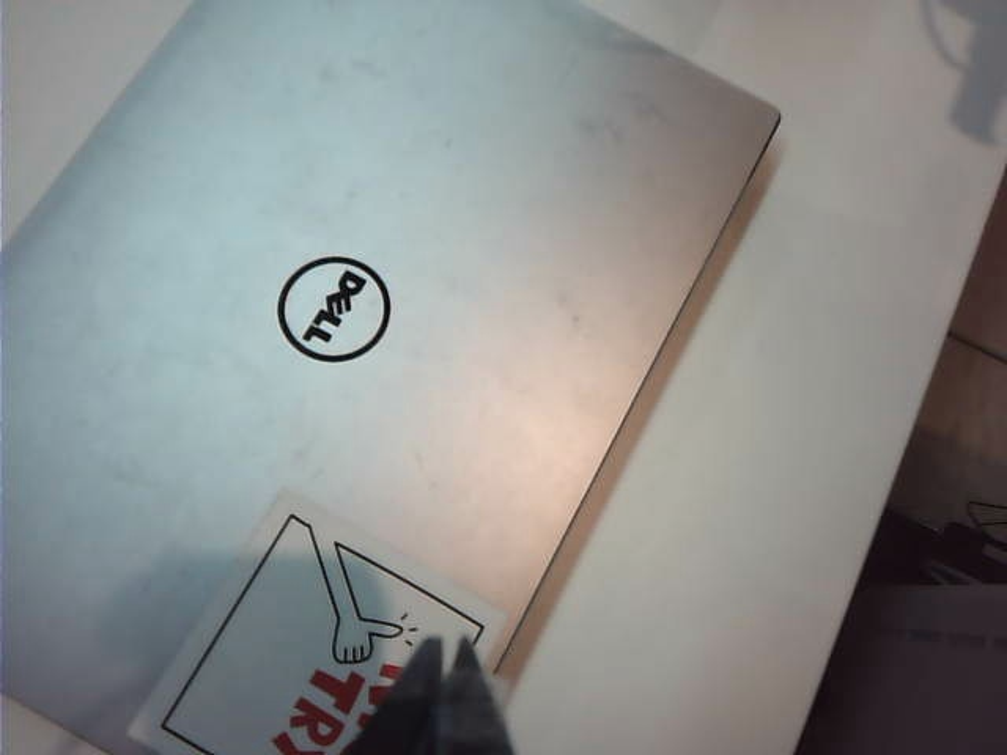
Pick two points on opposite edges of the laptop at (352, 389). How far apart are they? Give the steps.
True span ≈ 22.4 cm
Endpoints: (22, 226), (579, 502)
Apparent span = √((579 − 22)² + (502 − 226)²) = 622 px
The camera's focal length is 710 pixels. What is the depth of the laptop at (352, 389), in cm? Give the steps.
Distance from the camera = focal length × true span ÷ apparent span = 710 × 22.4 ÷ 622 = 25.6 cm
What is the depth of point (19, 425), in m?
0.245
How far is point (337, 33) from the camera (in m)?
0.283
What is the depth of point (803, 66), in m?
0.321
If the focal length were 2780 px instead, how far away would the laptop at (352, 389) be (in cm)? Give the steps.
Distance from the camera = focal length × true span ÷ apparent span = 2780 × 22.4 ÷ 622 = 100.1 cm
